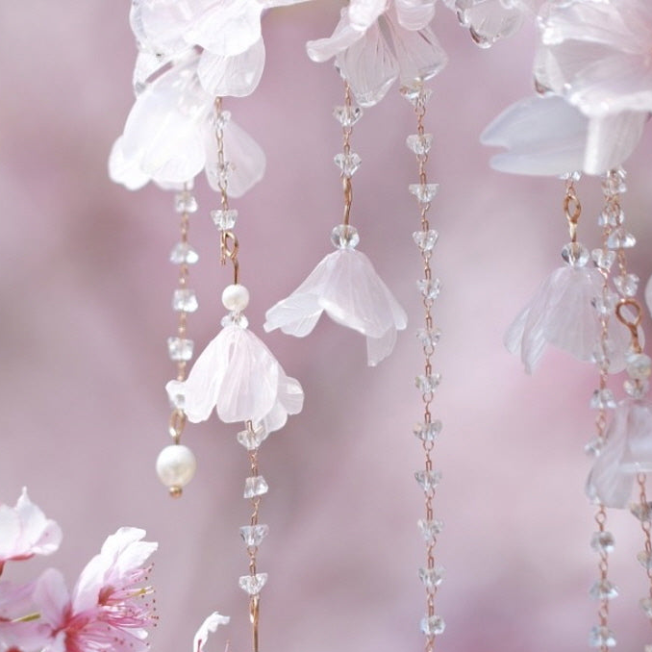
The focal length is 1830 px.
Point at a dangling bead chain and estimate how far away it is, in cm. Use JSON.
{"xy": [426, 426], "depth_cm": 25.5}
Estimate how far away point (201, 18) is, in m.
0.23
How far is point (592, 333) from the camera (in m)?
0.24
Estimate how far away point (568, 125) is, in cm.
21.6
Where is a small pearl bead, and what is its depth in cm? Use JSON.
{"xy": [176, 466], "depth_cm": 26.4}
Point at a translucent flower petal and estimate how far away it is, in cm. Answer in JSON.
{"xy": [232, 71], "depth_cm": 24.0}
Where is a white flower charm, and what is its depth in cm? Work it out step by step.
Pixel: (237, 376)
Opposite edges: (225, 291), (267, 432)
Span in pixels = √((267 - 225)² + (432 - 291)²) = 147 px
Real span ≈ 2.0 cm
Distance = focal length × real span / span in pixels = 1830 × 2.0 / 147 = 24.9 cm
